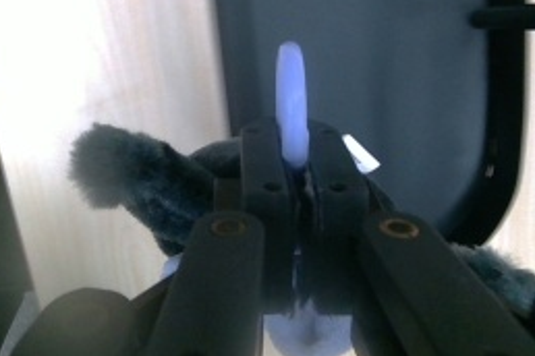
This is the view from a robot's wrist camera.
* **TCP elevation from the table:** 16 cm
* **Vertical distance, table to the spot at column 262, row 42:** 0 cm
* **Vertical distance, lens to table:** 26 cm
